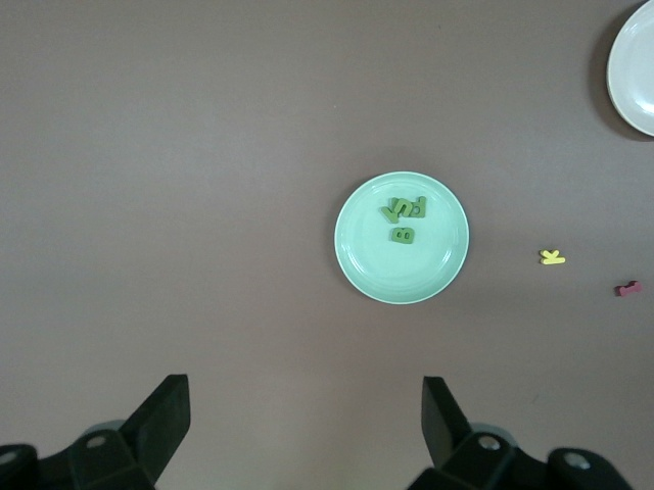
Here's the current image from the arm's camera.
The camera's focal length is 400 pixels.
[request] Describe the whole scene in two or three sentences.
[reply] A mint-green round plate with a few small green letter-shaped pieces on it sits on a plain greyish surface. To its right are a small yellow piece and a small pink one, and part of a white plate shows in the top right corner. Two black gripper fingers reach in from the bottom edge.
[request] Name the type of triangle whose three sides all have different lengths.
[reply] A scalene triangle
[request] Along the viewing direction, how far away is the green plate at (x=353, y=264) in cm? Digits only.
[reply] 61.1
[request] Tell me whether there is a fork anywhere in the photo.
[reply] No, there isn't.
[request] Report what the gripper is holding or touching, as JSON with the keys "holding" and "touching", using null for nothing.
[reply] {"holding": null, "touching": null}
